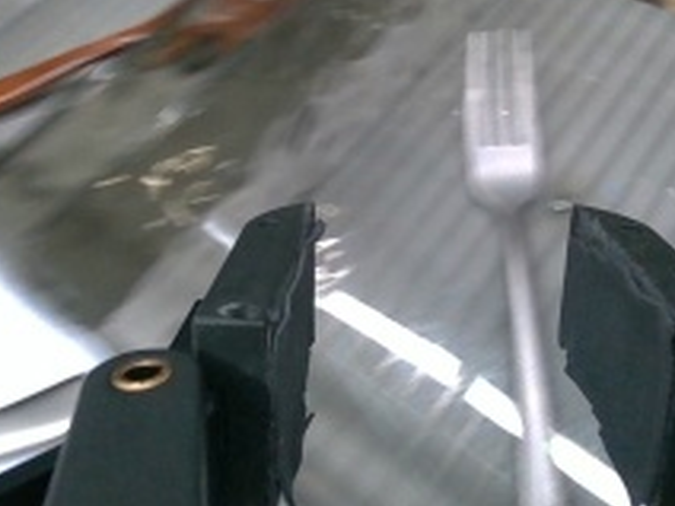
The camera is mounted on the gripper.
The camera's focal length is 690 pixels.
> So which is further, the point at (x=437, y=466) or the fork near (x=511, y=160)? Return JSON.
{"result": "fork near (x=511, y=160)"}
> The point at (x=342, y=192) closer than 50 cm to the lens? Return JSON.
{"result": true}
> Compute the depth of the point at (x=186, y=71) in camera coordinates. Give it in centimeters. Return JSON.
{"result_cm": 20.1}
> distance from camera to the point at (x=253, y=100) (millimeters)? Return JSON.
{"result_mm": 235}
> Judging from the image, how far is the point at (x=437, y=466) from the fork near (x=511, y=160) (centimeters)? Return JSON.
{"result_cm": 10.5}
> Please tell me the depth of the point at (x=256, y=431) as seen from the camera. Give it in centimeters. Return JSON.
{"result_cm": 7.3}
